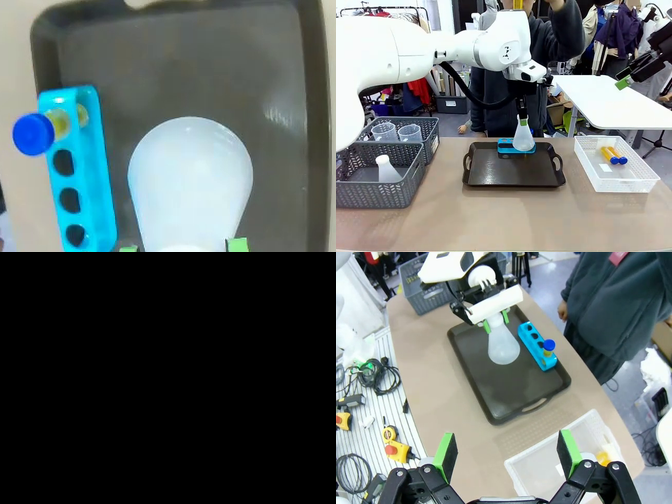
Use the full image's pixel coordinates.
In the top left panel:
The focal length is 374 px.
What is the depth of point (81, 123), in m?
0.347
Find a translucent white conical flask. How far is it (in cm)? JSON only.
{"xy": [189, 181], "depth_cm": 18.9}
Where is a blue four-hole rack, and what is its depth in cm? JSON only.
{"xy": [77, 195], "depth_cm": 37.4}
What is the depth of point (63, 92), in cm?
33.9
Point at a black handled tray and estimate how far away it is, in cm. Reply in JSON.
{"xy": [302, 117], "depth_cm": 34.4}
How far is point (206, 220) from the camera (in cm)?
16.2
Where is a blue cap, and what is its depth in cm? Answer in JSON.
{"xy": [33, 134], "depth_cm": 28.6}
